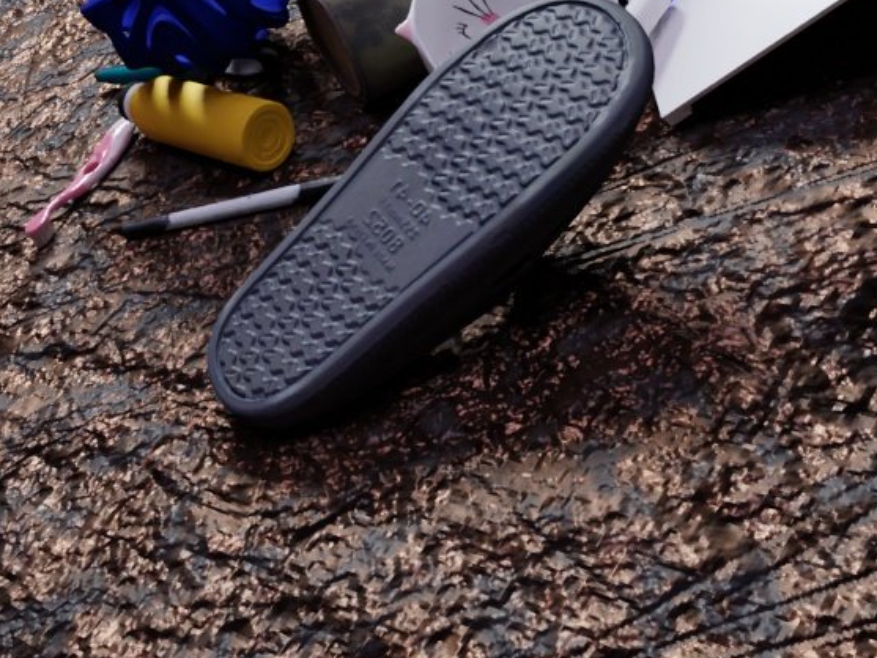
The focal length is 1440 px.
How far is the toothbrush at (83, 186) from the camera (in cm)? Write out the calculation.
Edges: (133, 123), (31, 240)
Physical span across the line of sight ≈ 10.2 cm
Apparent span = √((133 - 31)² + (240 - 123)²) = 155 px
Depth = focal length · physical span / apparent span = 1440 · 10.2 / 155 = 94.8 cm
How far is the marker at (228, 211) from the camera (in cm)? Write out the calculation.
Edges: (120, 234), (331, 185)
Physical span across the line of sight ≈ 12.7 cm
Apparent span = √((331 - 120)² + (234 - 185)²) = 217 px
Depth = focal length · physical span / apparent span = 1440 · 12.7 / 217 = 84.3 cm
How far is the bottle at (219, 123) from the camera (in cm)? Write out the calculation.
Edges: (122, 99), (295, 142)
Physical span across the line of sight ≈ 11.3 cm
Apparent span = √((295 - 122)² + (142 - 99)²) = 178 px
Depth = focal length · physical span / apparent span = 1440 · 11.3 / 178 = 91.4 cm
